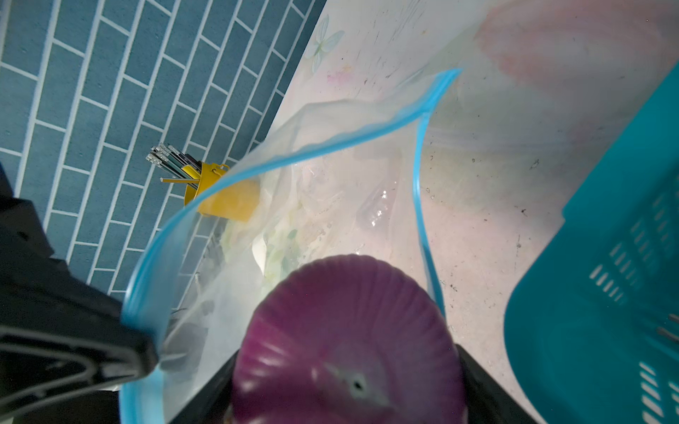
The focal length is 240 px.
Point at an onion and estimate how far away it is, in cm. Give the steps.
Position in the image: (349, 330)
Endpoints: (244, 339), (451, 339)
Size in pixels = 451 - 244 = 207 px
True size: about 6.3 cm
Depth = focal length * true size / size in pixels = 240 * 6.3 / 207 = 7.3 cm
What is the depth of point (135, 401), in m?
0.09
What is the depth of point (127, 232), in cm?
54.8
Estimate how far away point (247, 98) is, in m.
0.55
